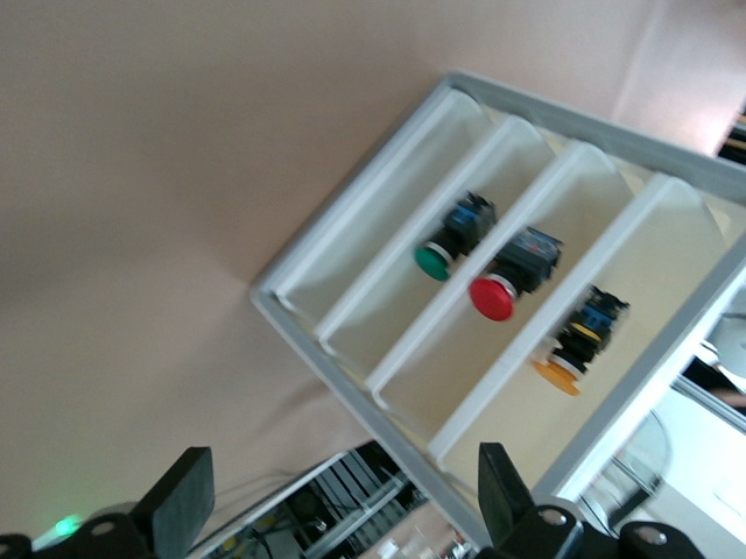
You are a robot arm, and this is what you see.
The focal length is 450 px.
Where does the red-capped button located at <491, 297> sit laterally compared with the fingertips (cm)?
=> right 9.3cm
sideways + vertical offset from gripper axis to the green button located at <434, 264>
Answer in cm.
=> right 5.8cm, then up 5.9cm
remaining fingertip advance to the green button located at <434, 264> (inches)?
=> 8.8in
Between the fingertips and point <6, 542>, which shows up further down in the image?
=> point <6, 542>
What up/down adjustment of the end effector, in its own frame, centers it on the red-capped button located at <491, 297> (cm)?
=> up 3.8cm
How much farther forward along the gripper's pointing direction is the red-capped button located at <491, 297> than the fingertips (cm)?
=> 16.6cm
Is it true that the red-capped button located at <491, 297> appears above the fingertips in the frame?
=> yes
